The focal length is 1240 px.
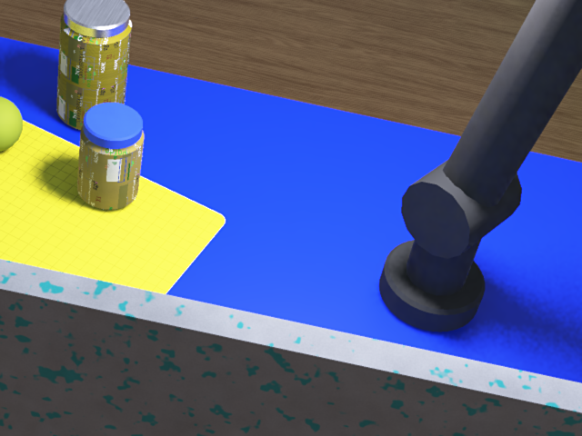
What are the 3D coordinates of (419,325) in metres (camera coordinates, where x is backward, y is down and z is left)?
(-1.299, 0.113, -0.135)

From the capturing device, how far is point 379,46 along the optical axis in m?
3.170

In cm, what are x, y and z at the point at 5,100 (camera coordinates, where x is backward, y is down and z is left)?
(-137.5, -13.1, 31.8)

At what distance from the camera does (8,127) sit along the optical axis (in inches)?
53.59

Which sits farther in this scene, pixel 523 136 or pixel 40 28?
pixel 40 28

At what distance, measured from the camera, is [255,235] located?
1.367m

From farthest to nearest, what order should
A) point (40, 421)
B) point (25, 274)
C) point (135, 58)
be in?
point (135, 58)
point (40, 421)
point (25, 274)

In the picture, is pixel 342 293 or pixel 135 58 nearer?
pixel 342 293

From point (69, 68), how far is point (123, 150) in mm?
147

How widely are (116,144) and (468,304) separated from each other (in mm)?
404

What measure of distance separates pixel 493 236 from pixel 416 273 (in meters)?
0.175

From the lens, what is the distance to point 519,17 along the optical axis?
132.92 inches

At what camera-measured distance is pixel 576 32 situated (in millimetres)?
1034

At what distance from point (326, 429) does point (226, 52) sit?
2.438m

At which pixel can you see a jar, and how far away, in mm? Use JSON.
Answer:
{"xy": [110, 155], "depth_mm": 1295}

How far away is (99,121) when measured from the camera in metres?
1.300

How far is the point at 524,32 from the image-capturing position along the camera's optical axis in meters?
1.071

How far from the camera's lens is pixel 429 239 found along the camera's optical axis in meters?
1.236
